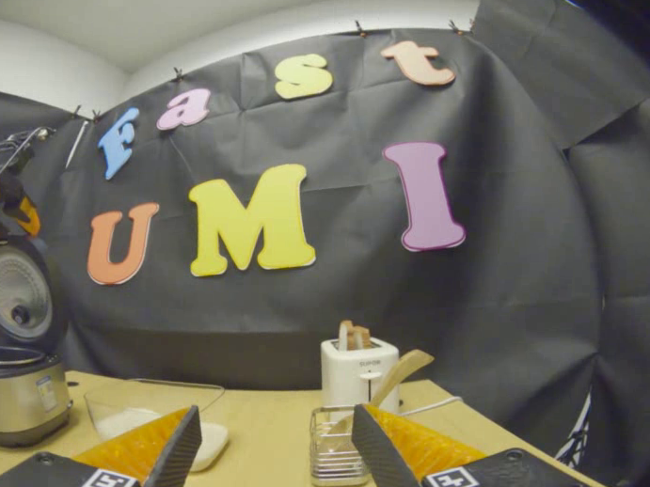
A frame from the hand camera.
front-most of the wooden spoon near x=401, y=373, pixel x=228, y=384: wooden spoon near x=401, y=373
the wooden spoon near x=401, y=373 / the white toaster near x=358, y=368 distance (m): 0.155
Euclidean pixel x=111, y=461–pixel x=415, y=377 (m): 0.781
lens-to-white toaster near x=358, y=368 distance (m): 0.459
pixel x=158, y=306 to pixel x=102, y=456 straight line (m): 0.840
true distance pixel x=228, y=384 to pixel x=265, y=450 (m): 0.415
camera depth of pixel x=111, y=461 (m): 0.059
